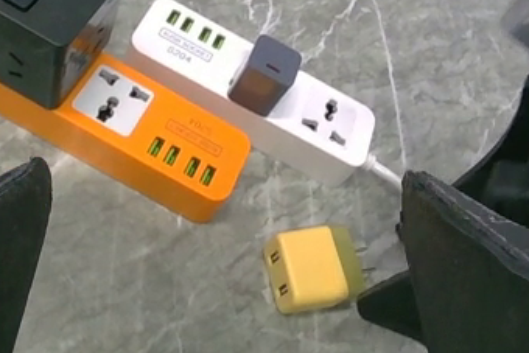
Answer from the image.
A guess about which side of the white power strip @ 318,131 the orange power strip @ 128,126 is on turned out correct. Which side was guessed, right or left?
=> Left
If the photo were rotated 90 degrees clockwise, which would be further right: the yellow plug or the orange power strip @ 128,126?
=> The orange power strip
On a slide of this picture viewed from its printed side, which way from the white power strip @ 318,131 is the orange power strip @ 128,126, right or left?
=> Left
